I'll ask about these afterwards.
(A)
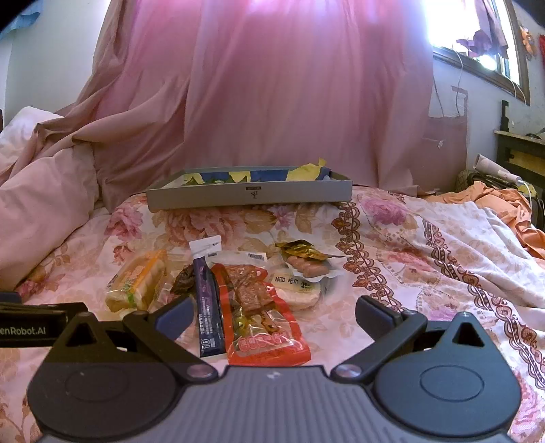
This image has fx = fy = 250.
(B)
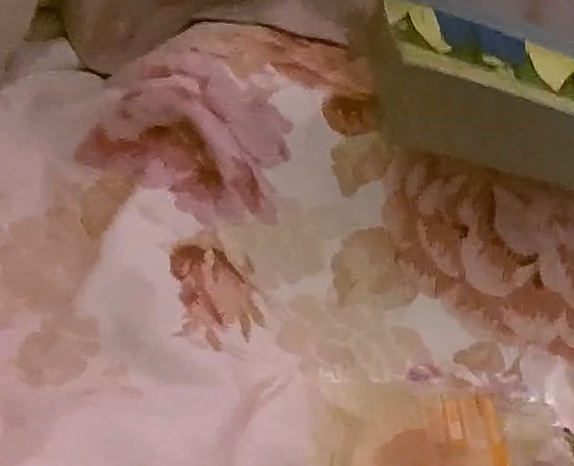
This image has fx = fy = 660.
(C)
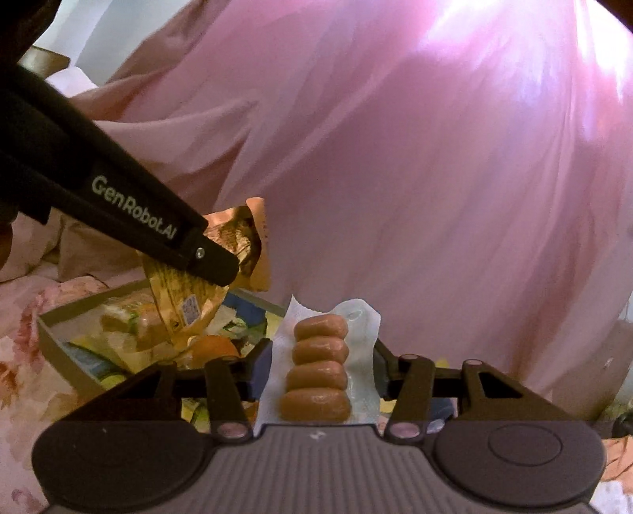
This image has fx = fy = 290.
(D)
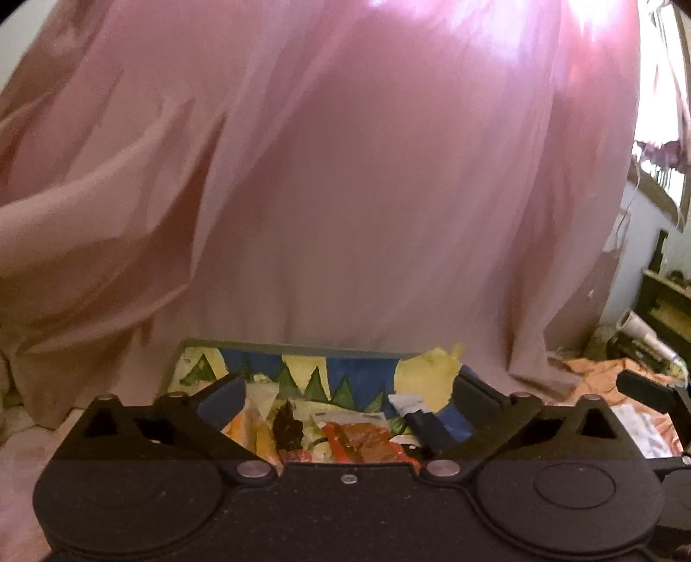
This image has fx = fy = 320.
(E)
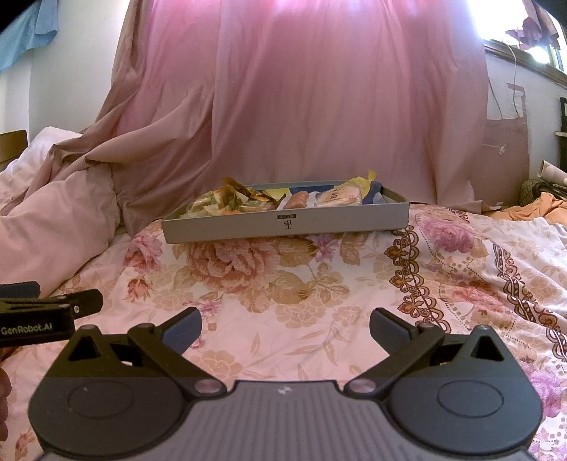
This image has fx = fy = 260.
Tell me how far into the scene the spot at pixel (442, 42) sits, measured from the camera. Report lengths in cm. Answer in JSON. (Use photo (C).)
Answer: {"answer_cm": 39}
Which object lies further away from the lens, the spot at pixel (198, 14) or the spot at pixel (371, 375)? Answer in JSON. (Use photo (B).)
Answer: {"answer": "spot at pixel (198, 14)"}
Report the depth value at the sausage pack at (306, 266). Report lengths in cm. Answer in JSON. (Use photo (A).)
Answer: {"answer_cm": 34}
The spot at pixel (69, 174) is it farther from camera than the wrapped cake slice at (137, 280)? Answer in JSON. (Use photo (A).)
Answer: {"answer": true}
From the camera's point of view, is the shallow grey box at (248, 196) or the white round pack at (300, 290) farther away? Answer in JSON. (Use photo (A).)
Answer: {"answer": "shallow grey box"}
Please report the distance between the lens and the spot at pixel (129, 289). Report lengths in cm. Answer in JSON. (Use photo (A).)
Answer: {"answer_cm": 25}
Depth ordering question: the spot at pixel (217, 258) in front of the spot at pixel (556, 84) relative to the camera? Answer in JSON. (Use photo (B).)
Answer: {"answer": true}
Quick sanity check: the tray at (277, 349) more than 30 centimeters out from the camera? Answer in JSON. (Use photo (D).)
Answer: {"answer": true}
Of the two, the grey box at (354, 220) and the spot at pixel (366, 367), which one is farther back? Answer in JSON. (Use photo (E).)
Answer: {"answer": "grey box at (354, 220)"}
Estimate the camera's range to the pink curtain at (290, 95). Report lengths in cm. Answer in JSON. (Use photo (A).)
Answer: {"answer_cm": 60}
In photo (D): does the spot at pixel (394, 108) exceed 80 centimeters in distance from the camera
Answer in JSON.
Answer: {"answer": false}
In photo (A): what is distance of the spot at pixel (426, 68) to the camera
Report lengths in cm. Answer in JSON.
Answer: {"answer_cm": 55}
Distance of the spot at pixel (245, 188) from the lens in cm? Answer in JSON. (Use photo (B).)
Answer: {"answer_cm": 31}
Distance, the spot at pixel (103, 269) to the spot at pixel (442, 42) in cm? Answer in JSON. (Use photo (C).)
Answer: {"answer_cm": 70}
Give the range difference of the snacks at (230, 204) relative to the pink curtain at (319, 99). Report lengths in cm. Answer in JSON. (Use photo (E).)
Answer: {"answer_cm": -14}
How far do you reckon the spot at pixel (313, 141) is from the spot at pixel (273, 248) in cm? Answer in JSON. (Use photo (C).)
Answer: {"answer_cm": 18}
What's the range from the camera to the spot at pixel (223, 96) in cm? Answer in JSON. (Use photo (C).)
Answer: {"answer_cm": 39}
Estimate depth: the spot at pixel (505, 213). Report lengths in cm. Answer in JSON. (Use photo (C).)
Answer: {"answer_cm": 36}
